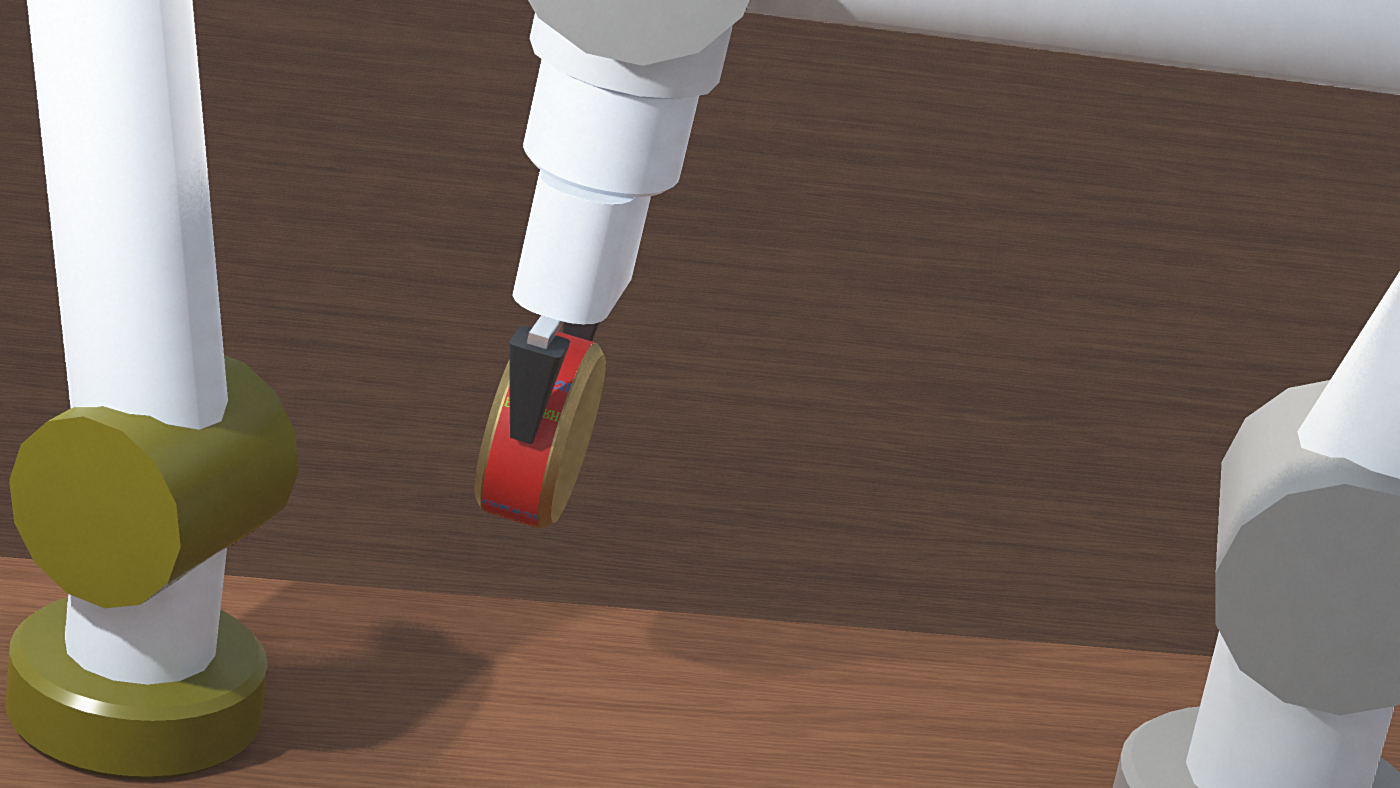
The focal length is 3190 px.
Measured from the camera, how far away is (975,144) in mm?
4921

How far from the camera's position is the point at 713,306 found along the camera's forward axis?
13.678ft

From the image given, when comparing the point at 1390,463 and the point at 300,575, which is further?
the point at 300,575

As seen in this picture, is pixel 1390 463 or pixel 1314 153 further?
pixel 1314 153

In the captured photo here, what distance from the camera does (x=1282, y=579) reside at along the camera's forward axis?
4.292 ft

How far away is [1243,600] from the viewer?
51.76 inches

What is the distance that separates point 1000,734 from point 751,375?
98.85 inches

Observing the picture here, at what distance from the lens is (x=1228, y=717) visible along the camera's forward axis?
137.1 centimetres

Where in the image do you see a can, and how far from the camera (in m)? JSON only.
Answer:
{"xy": [555, 447], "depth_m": 1.360}

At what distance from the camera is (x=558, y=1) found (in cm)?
126.6

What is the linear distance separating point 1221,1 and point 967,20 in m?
0.101

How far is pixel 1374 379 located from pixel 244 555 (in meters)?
2.191

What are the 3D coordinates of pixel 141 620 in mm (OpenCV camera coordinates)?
(-231, 94, 1323)

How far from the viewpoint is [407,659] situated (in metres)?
1.459

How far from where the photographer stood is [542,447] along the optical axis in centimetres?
136.0

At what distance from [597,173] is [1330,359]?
10.348 ft

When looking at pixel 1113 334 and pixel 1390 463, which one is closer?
pixel 1390 463

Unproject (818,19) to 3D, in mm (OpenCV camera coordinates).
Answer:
(48, -152, 1295)
